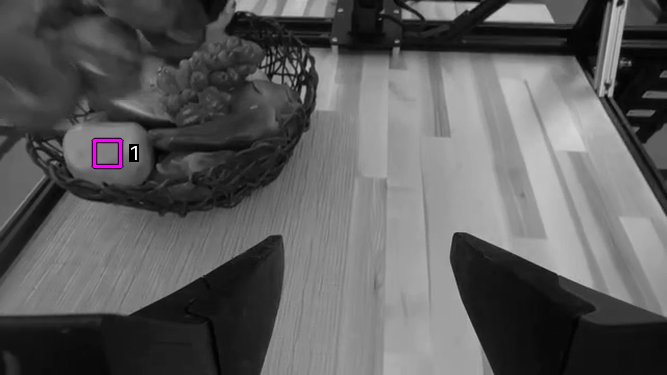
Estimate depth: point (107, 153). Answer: I'd estimate 30.5 cm.
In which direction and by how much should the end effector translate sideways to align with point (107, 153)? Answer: Around 22.0 cm to the left.
